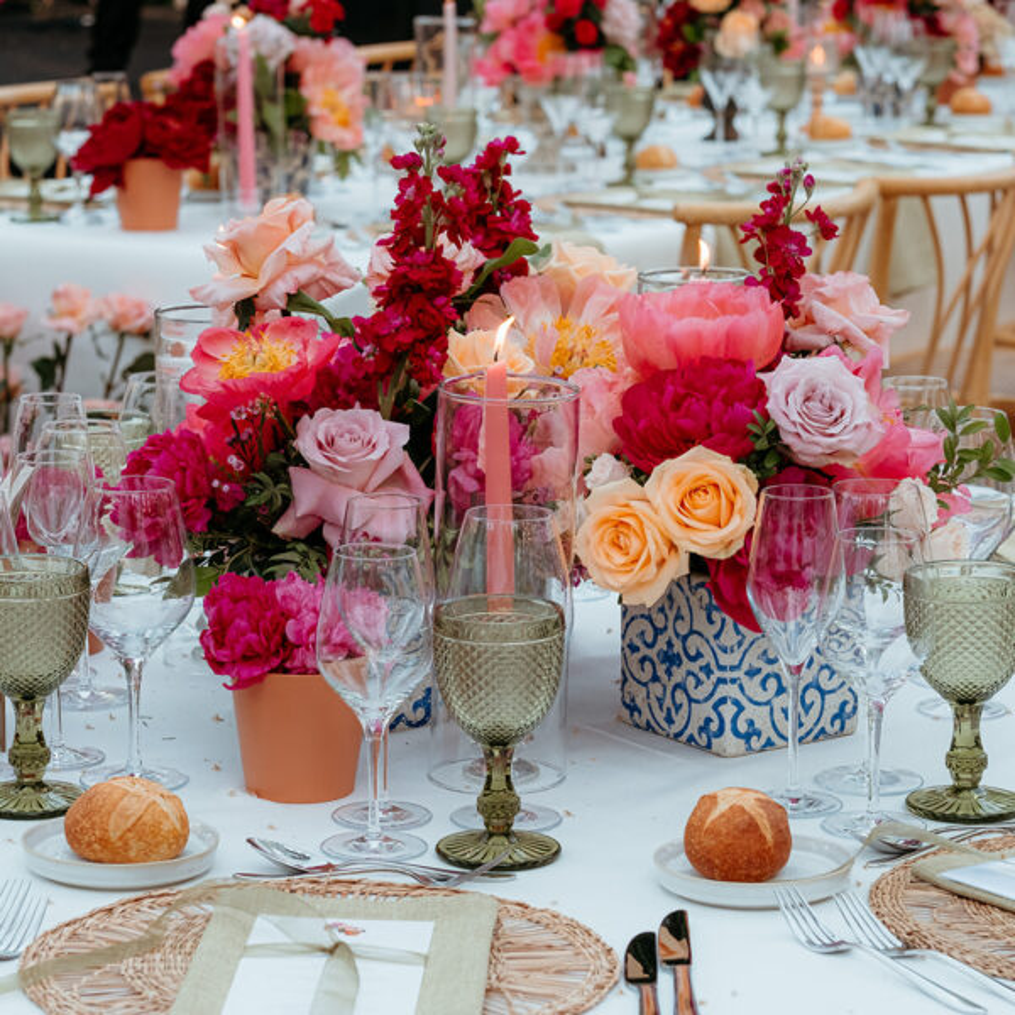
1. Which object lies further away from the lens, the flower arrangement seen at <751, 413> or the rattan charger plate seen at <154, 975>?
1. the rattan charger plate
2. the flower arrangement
2. the flower arrangement
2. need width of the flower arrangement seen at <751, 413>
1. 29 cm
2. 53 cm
1. 29 cm
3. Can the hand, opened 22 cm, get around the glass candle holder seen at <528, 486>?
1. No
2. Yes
2. Yes
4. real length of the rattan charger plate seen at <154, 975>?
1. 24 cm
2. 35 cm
2. 35 cm
